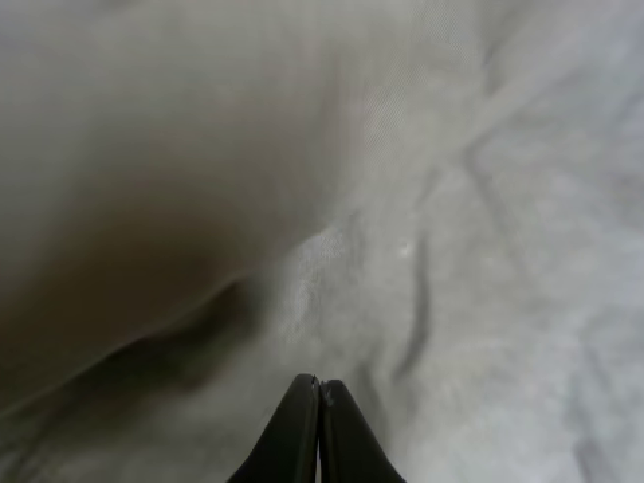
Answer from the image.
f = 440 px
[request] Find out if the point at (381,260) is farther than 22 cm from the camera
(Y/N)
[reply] N
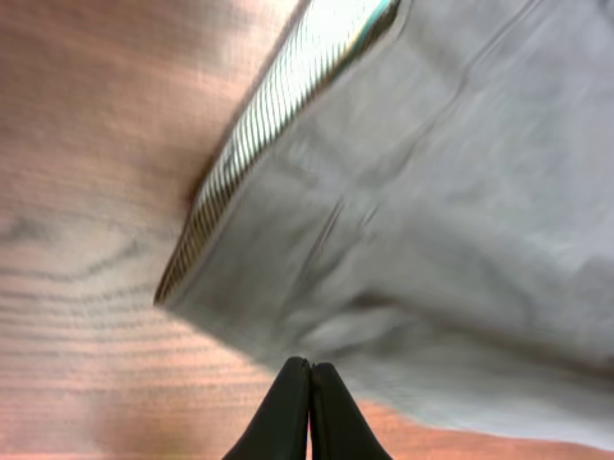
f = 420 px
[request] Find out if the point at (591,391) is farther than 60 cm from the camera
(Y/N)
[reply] N
